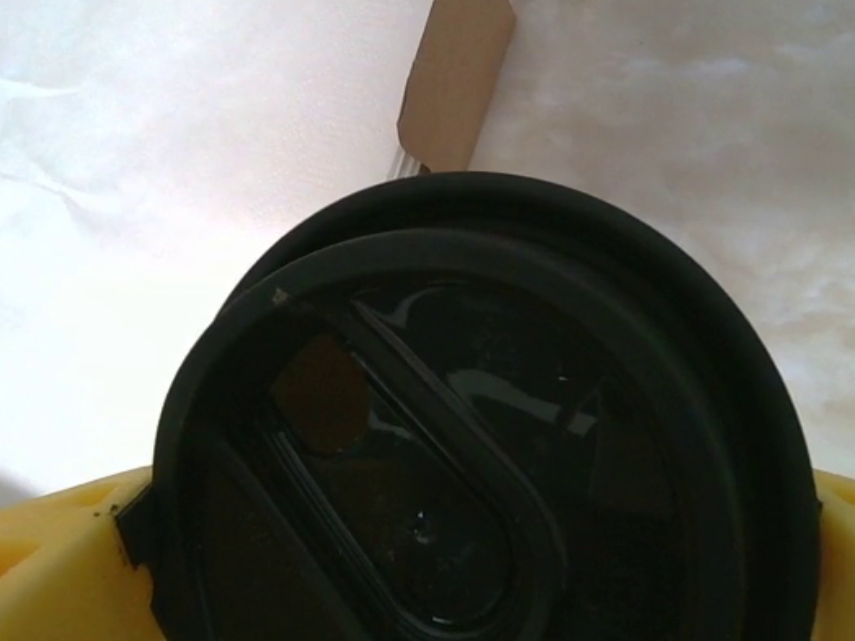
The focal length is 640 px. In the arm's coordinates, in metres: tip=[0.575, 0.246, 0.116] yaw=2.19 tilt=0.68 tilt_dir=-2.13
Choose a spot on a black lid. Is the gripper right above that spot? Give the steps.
Black lid: at (475, 411)
Spot straight below the gripper: (474, 498)
Gap right in the image ≈ 0.006 m
Gap up in the image ≈ 0.014 m
Image right, in the arm's axes = (cos(yaw), sin(yaw)) = (cos(2.19), sin(2.19)) = (-0.580, 0.814)
Image up, in the arm's axes = (-sin(yaw), cos(yaw)) = (-0.814, -0.580)
Move = gap right × image right + gap up × image up = 0.006 × (-0.580, 0.814) + 0.014 × (-0.814, -0.580) = (-0.015, -0.003) m
Goal = tip + move = (0.575, 0.246) + (-0.015, -0.003) = (0.560, 0.243) m
Distance to move = √((-0.015)² + (-0.003)²) = 0.015 m
Lined up (within 0.02 m)? 0.015 < 0.02, so yes
